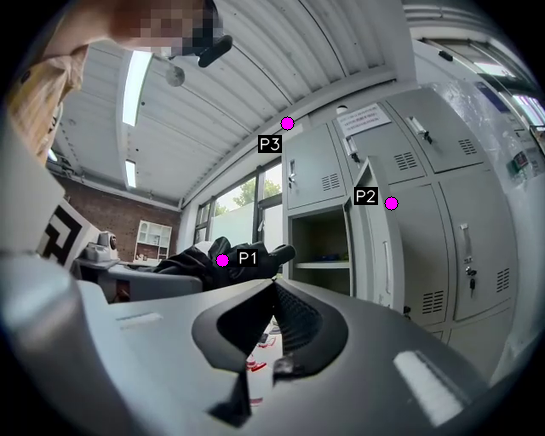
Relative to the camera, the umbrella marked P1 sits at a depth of 15.9 centimetres.
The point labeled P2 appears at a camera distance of 16.3 centimetres.
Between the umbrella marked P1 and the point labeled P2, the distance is 26.7 centimetres.
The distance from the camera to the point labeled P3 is 133.3 centimetres.
